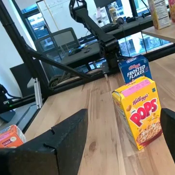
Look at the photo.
Measured from the fingertips, the yellow box at pixel x=142, y=114 is 18.5 cm away.
The blue box at pixel x=135, y=70 lies to the gripper's right.
Along the camera's viewing axis, the blue box at pixel x=135, y=70 is 42.1 cm out.
